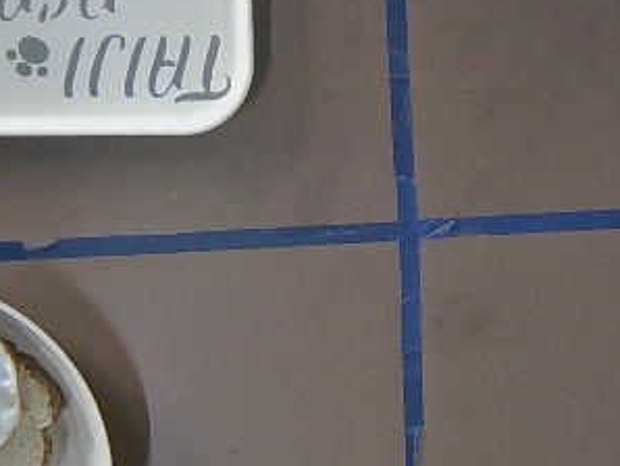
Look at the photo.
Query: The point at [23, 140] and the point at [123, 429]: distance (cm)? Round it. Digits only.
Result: 15
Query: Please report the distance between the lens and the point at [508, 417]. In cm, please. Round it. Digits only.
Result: 49
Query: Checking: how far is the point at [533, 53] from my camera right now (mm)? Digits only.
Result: 460
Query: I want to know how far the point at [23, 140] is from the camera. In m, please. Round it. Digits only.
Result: 0.48
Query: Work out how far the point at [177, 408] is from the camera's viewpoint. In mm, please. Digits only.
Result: 495
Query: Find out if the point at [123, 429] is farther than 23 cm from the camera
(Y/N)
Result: Y
